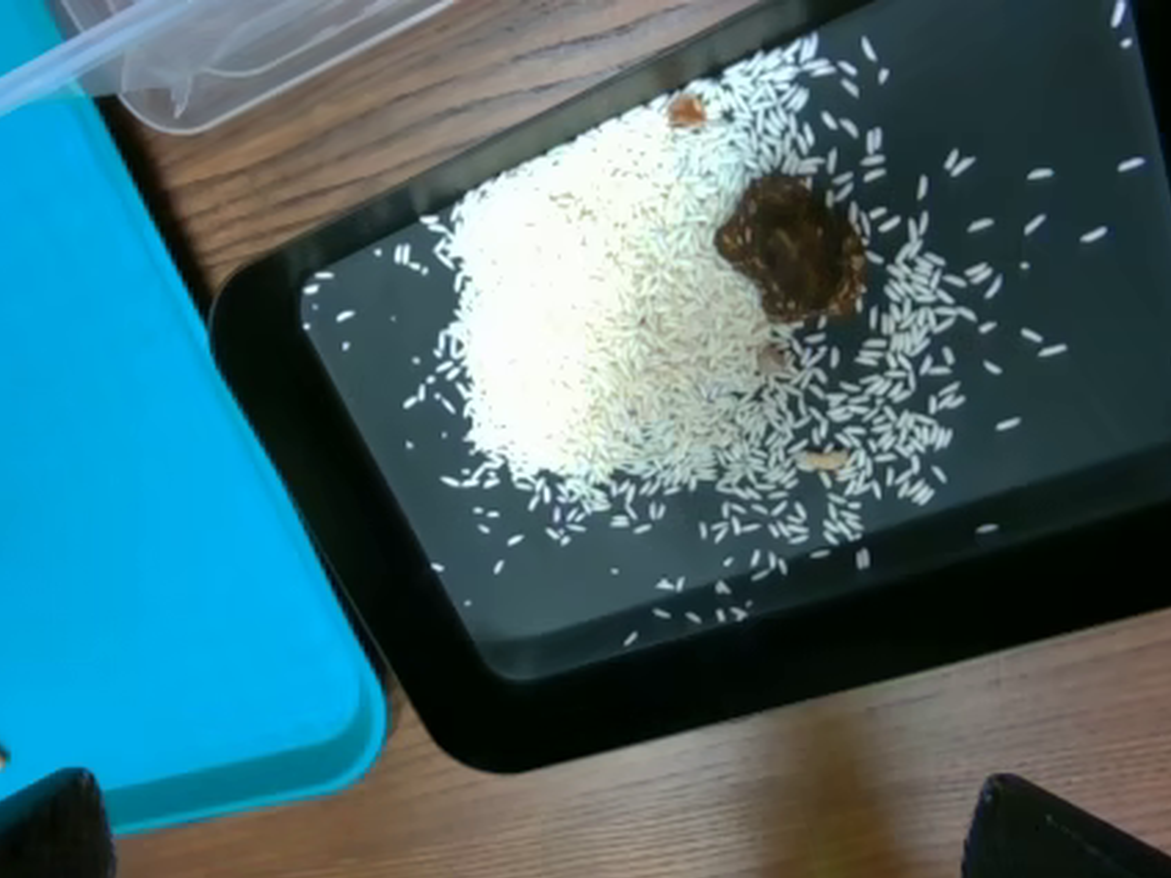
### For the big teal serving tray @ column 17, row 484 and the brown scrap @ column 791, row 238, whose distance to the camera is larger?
The big teal serving tray.

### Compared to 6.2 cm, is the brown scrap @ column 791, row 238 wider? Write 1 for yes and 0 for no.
0

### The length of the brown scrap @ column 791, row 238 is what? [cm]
Approx. 4.6 cm.

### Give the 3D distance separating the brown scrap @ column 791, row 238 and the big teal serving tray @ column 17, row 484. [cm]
Approx. 29.4 cm.

